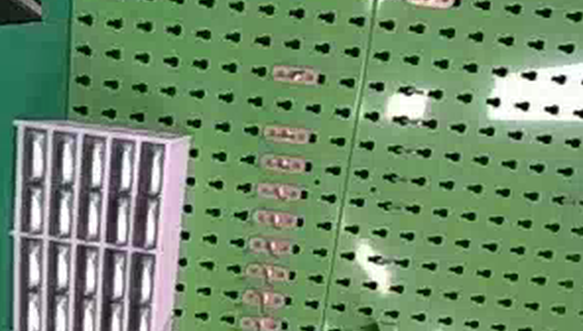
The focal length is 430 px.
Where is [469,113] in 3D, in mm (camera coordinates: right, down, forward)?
(297, -86, 750)

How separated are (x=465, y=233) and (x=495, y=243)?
0.06 metres

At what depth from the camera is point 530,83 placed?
29.47 inches

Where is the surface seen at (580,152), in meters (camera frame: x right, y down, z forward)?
(0.488, -0.020, 0.769)

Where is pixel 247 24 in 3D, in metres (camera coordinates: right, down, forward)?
(-0.075, -0.231, 0.713)

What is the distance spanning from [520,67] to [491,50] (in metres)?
0.06

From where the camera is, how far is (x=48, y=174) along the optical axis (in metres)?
0.56

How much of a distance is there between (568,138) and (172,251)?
694 millimetres

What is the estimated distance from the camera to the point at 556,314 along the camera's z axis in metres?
0.80

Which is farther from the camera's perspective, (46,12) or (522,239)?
(522,239)

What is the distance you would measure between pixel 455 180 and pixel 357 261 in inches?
8.65

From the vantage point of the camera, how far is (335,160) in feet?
2.44

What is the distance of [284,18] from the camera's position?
0.72 meters

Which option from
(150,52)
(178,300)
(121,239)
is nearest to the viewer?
(121,239)

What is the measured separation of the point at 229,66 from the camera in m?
0.74

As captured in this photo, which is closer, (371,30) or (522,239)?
(371,30)

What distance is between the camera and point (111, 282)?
0.60 meters

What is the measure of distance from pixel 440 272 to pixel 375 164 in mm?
232

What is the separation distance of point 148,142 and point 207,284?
0.30 metres

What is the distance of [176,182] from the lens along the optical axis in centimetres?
66.0

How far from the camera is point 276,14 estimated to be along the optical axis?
28.10 inches

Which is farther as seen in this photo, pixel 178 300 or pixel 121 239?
pixel 178 300

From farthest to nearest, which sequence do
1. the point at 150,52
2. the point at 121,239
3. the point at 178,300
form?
1. the point at 178,300
2. the point at 150,52
3. the point at 121,239
